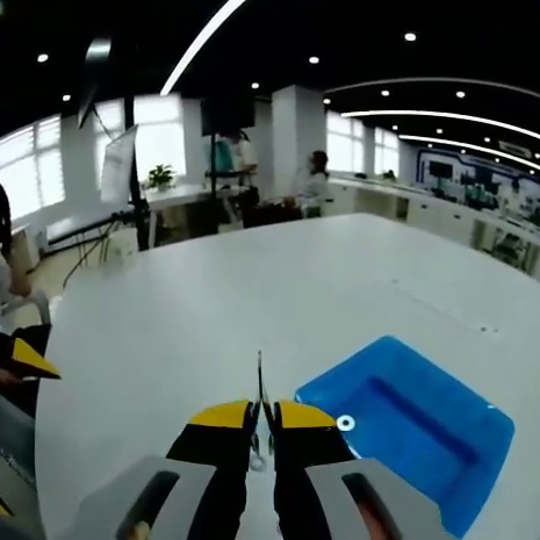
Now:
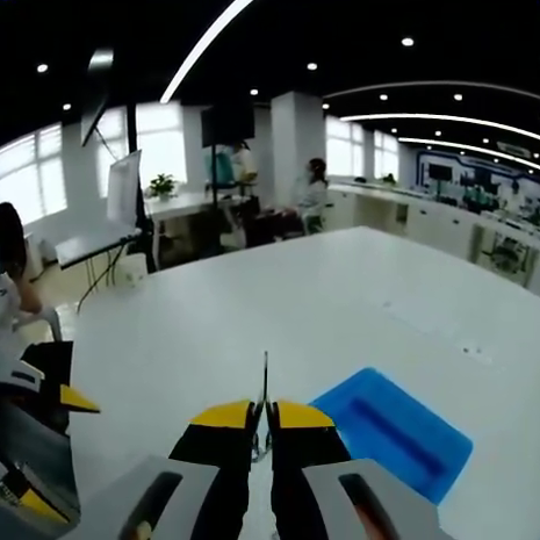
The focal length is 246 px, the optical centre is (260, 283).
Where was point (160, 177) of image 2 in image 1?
[159, 167]
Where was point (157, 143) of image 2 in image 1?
[155, 134]
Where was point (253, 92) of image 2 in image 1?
[254, 85]
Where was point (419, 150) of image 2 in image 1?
[420, 148]
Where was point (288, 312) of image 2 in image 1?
[288, 287]
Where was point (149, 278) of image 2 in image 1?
[140, 254]
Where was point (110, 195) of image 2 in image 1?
[105, 176]
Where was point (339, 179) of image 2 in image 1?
[339, 174]
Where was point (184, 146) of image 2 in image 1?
[183, 139]
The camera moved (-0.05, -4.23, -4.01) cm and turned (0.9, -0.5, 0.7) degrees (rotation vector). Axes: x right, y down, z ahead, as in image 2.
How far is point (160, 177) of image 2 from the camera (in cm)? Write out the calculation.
Same point in image 1: (159, 167)
Lens distortion: too large to triangulate
Depth ≈ 268.6 cm
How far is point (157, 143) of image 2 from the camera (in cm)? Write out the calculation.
Same point in image 1: (155, 134)
Lens distortion: too large to triangulate
Depth ≈ 344.2 cm
